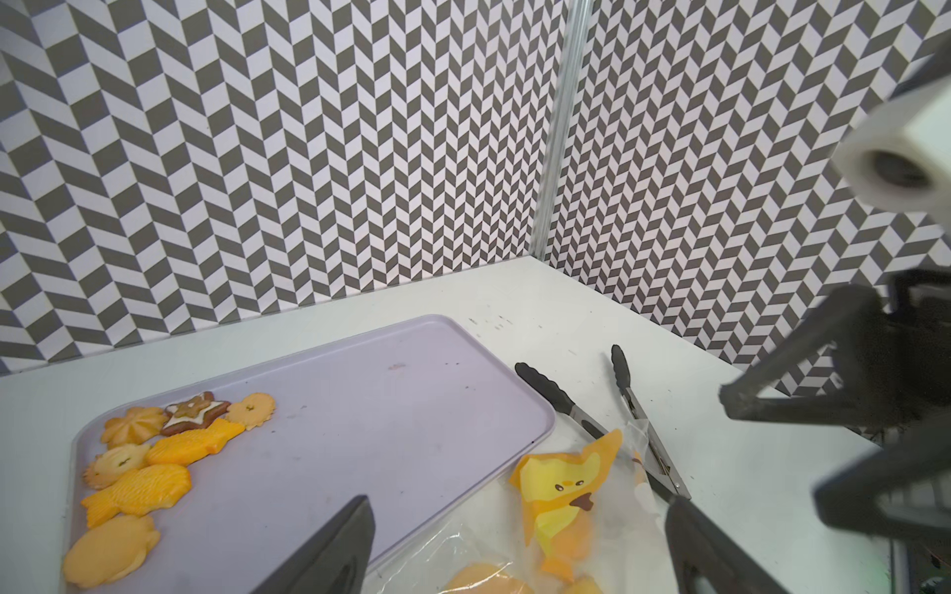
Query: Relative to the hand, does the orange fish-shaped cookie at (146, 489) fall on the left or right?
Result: left
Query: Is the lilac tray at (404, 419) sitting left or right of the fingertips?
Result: left
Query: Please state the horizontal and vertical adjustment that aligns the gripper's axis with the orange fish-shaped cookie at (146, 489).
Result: left: 278mm; down: 143mm
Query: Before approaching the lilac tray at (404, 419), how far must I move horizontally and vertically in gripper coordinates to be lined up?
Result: left: 106mm; down: 175mm
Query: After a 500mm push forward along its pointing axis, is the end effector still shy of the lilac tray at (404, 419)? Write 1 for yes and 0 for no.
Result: 0
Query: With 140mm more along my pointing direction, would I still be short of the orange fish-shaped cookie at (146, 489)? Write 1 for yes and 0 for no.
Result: 0
